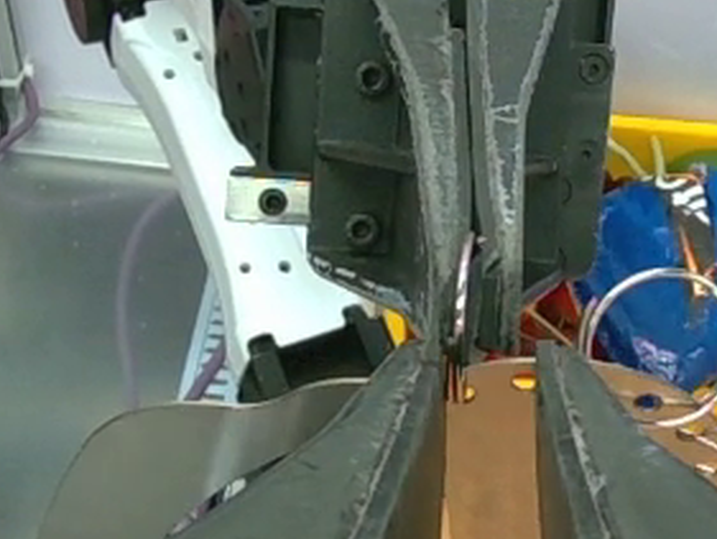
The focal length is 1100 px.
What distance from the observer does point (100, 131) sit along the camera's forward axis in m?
0.810

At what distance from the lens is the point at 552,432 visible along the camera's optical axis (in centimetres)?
11.4

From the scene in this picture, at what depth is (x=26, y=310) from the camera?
27.62 inches

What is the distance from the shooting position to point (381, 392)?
0.124m

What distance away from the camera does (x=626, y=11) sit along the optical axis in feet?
2.365

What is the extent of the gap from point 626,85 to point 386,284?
598mm

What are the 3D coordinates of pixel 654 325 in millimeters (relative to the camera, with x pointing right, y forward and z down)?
(167, 602, 32)

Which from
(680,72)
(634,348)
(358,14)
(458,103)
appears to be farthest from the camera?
(680,72)

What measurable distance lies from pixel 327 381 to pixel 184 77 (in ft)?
0.586

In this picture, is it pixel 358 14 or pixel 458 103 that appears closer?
pixel 458 103

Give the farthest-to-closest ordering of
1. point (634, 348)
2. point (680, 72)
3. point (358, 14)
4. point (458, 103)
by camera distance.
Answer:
point (680, 72) → point (634, 348) → point (358, 14) → point (458, 103)

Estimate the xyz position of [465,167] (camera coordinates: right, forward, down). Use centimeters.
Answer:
(1.7, 16.5, -1.5)

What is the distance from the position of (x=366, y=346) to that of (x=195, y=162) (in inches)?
4.78

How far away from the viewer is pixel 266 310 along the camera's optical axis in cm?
51.3

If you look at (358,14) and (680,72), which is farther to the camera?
(680,72)

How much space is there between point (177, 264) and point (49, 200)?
0.103 m

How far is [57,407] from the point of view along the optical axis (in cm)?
65.6

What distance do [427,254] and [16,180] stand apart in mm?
660

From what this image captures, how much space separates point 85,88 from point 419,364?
718 mm

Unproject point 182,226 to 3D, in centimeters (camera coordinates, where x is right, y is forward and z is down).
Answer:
(-11.5, 75.5, -3.0)

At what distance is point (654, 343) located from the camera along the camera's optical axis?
0.597 meters

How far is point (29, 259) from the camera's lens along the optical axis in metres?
0.729
